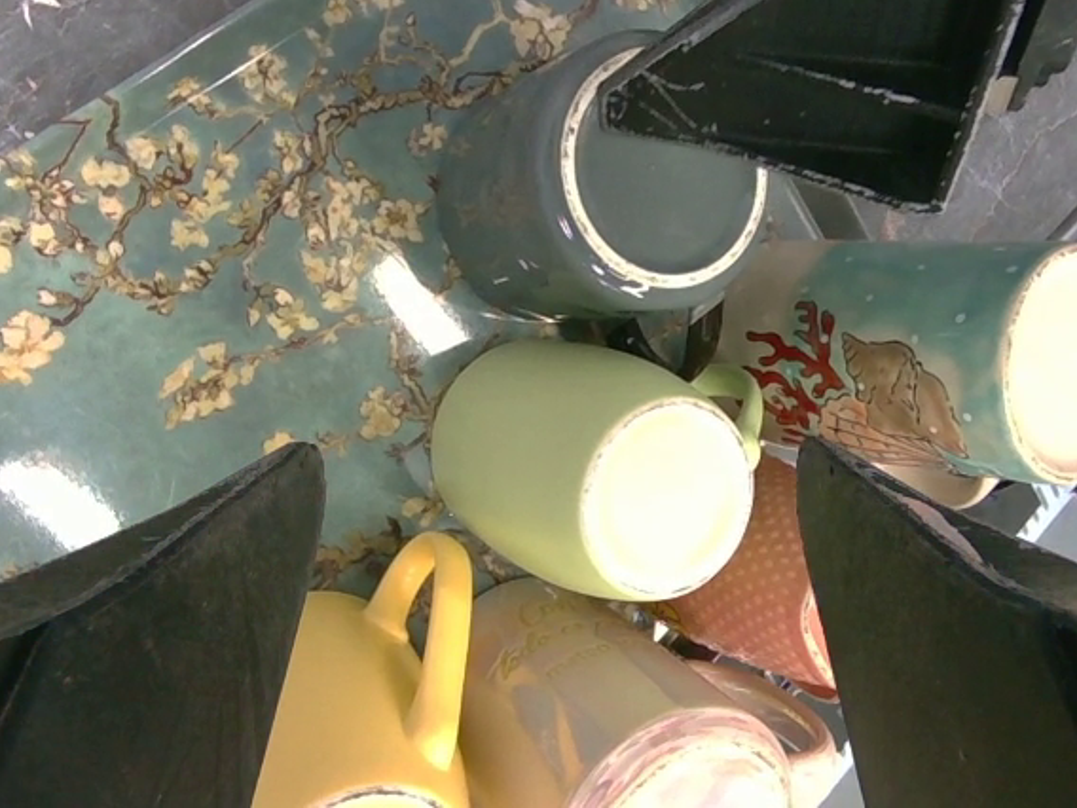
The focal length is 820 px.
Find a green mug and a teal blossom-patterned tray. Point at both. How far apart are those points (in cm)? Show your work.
Green mug: pixel (596, 461), depth ≈ 21.8 cm
Teal blossom-patterned tray: pixel (177, 300), depth ≈ 26.5 cm
Offset in the image plane ≈ 14.2 cm
Depth offset = 26.5 - 21.8 = 4.7 cm
Total distance = √(offset in the image plane² + depth offset²) = √(14.2² + 4.7²) = 15.0 cm
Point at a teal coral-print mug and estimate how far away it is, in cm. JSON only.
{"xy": [952, 357], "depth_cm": 24.5}
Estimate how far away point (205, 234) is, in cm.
26.8
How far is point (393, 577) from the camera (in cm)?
28.5
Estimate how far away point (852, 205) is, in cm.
39.2
